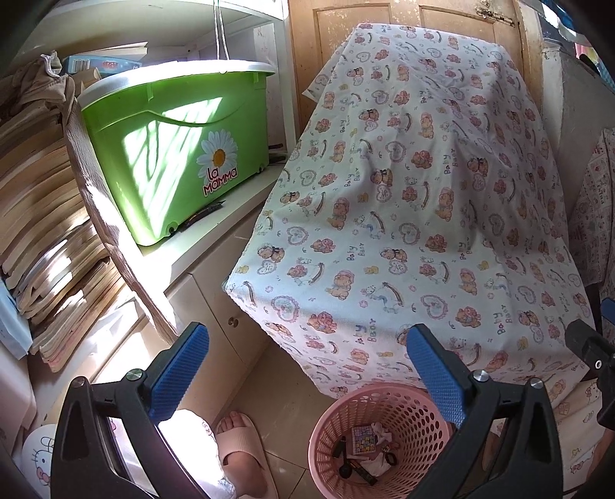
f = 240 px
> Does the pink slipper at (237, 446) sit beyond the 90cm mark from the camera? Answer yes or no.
No
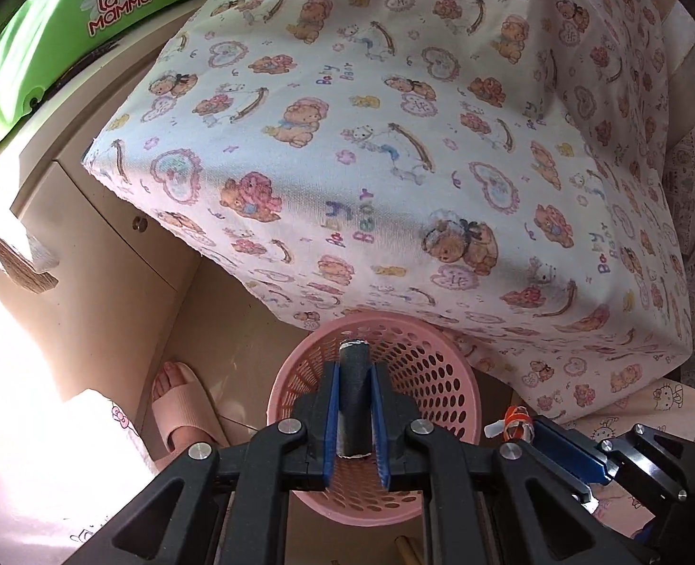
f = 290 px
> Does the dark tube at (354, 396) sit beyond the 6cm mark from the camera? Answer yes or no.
Yes
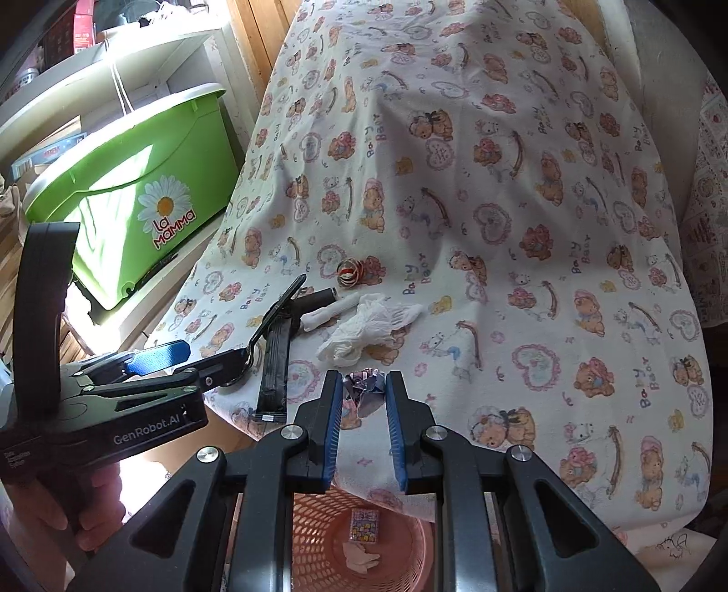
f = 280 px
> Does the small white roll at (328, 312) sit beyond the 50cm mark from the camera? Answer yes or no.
No
